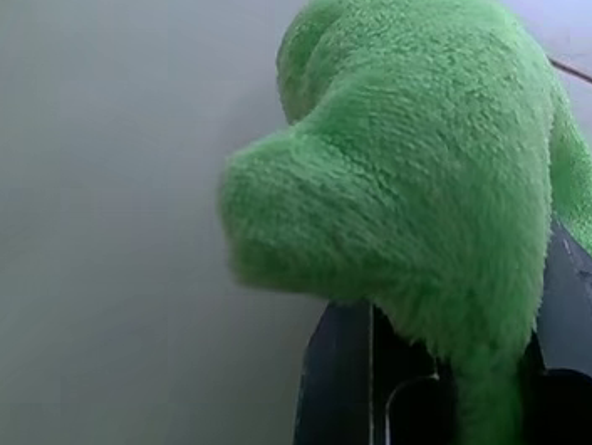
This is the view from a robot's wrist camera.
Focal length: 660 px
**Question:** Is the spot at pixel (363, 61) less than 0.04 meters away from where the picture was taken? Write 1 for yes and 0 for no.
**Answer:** 0

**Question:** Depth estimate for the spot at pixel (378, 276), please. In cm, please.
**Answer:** 6.0 centimeters

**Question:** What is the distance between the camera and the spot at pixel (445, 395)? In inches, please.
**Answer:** 2.5 inches

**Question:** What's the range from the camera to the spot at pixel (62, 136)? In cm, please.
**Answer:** 12.6 centimeters

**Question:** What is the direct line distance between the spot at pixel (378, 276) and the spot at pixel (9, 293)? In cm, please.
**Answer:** 7.2 centimeters

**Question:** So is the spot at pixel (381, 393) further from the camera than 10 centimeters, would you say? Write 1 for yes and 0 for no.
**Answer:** 0

